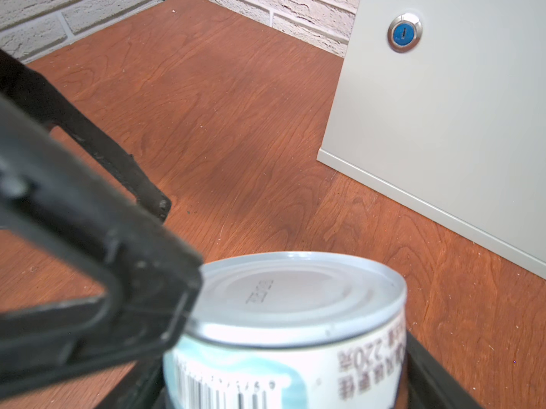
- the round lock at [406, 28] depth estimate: 20.2 centimeters
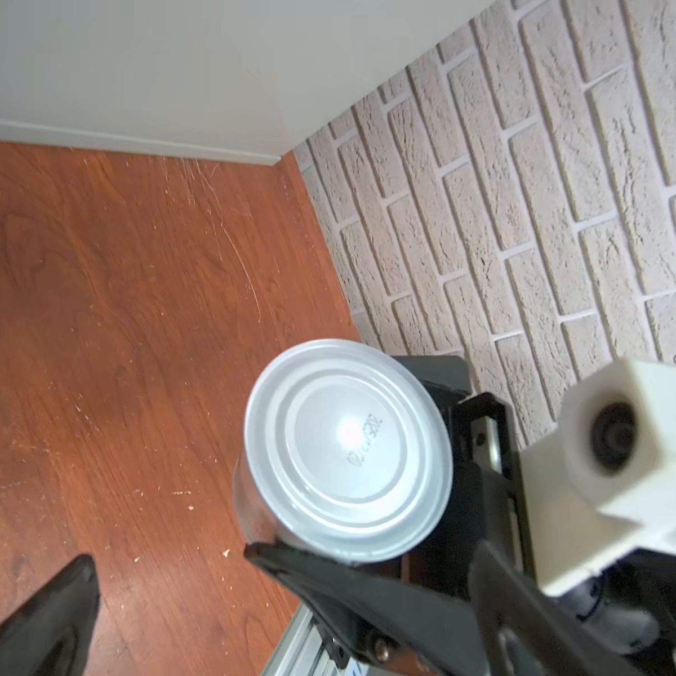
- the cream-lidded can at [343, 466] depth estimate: 13.1 centimeters
